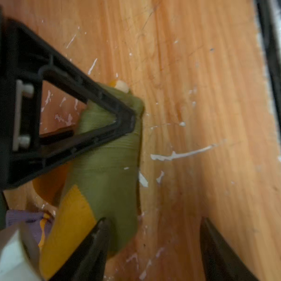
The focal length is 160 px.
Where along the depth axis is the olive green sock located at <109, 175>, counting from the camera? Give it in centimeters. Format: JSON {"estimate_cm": 10.7}
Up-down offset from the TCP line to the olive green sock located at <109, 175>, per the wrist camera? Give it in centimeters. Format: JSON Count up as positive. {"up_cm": 1.7}
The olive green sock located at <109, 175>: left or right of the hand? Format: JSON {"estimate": "left"}
